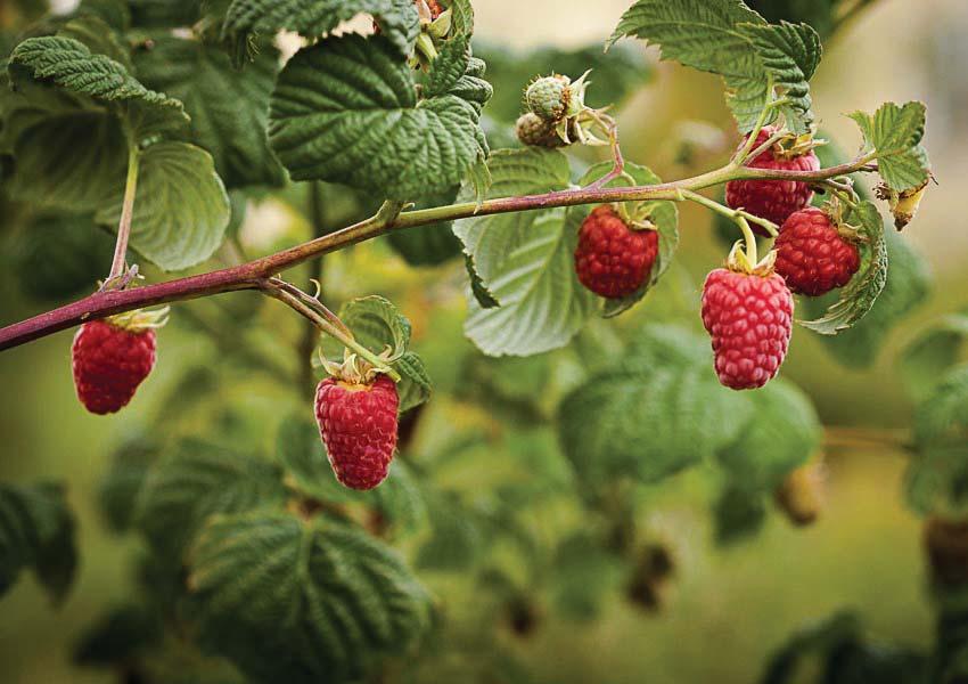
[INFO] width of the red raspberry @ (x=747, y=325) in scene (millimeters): 18
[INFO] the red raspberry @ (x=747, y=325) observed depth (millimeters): 273
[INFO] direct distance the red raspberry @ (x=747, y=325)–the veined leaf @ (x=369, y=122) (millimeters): 86
